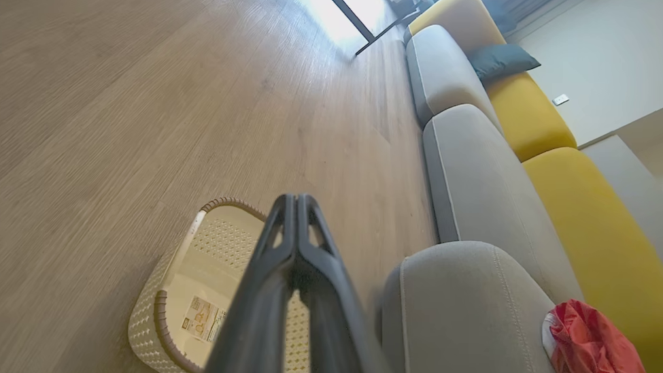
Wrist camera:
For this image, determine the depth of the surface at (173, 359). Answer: approx. 35.2 cm
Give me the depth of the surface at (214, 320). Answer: approx. 54.1 cm
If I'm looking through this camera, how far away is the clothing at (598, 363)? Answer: approx. 56.2 cm
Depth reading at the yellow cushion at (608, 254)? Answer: approx. 148.4 cm
